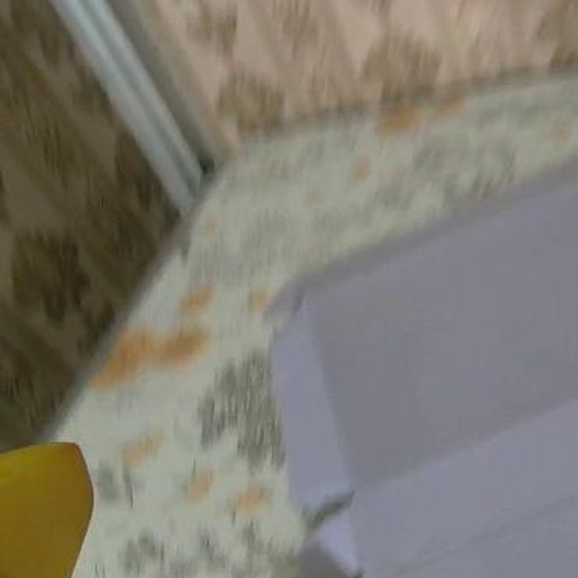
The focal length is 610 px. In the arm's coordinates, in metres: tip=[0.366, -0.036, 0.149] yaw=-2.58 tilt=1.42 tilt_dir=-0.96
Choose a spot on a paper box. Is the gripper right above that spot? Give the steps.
Paper box: at (491, 374)
Spot straight below the gripper: below the picture
Error right in the picture: about 0.010 m
Error up in the picture: about 0.128 m
Picture right, in the arm's axes = (cos(yaw), sin(yaw)) = (cos(-2.58), sin(-2.58)) = (-0.846, -0.533)
Picture up, in the arm's axes = (-sin(yaw), cos(yaw)) = (0.533, -0.846)
Move = error right * picture right + error up * picture up = 0.010 * (-0.846, -0.533) + 0.128 * (0.533, -0.846) = (0.060, -0.114) m
Goal = tip + move = (0.366, -0.036) + (0.060, -0.114) = (0.426, -0.150) m
Distance to move = sqrt(0.060^2 + (-0.114)^2) = 0.129 m
Lined up (within 0.02 m)? 0.129 >= 0.02, so no
